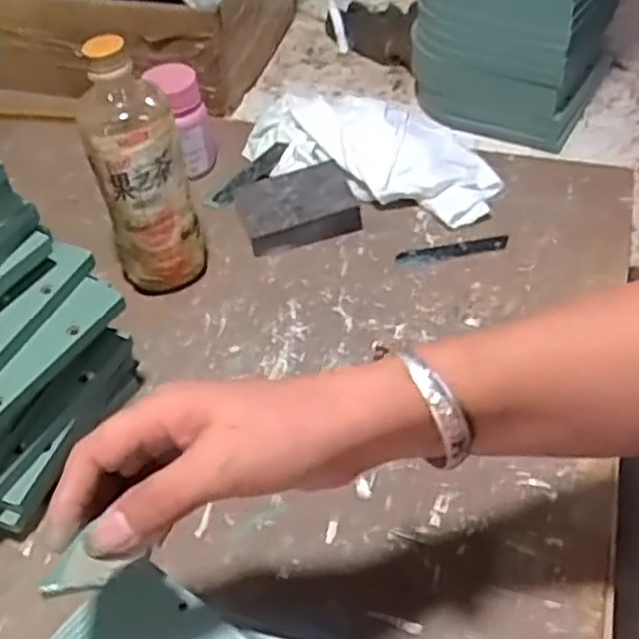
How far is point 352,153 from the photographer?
0.712 metres

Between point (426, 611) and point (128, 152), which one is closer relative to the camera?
point (426, 611)

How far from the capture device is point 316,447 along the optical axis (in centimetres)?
31.3

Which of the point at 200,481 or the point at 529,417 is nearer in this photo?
the point at 200,481

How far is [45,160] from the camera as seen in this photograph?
835 millimetres

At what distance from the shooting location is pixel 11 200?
47.0cm

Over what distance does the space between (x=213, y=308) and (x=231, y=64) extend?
327 millimetres

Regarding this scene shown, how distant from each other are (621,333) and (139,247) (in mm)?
388

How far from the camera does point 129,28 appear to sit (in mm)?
801

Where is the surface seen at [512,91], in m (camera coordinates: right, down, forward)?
(0.185, -0.219, 0.742)

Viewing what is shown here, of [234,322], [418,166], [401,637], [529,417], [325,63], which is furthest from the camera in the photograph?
[325,63]

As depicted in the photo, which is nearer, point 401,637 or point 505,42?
point 401,637

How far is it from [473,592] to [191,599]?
17.7 cm

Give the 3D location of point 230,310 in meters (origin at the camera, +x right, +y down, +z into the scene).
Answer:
(-0.073, -0.008, 0.626)

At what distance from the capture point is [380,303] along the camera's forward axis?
62.3 centimetres

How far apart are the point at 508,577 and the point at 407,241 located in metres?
0.305

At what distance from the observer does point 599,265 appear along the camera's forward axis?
0.631 meters

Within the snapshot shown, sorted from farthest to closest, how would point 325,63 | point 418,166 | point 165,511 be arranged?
1. point 325,63
2. point 418,166
3. point 165,511

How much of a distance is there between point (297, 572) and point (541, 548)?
0.149 meters

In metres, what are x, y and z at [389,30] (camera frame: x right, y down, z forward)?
(0.084, -0.346, 0.916)

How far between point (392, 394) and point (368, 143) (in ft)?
1.411

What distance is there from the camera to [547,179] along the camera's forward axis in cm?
72.1

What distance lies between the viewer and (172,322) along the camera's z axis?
0.617 m
